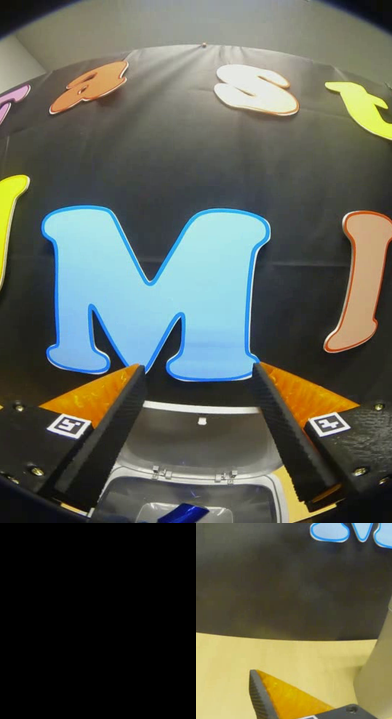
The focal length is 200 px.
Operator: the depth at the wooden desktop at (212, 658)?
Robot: 0.541 meters
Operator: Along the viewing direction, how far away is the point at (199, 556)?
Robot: 0.477 meters
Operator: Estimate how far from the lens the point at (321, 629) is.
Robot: 0.691 meters
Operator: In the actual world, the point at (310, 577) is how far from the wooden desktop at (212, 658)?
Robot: 0.408 meters
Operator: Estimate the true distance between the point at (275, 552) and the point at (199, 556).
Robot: 0.225 meters
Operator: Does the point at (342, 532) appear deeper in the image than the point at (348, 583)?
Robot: no
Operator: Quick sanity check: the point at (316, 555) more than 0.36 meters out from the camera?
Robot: yes
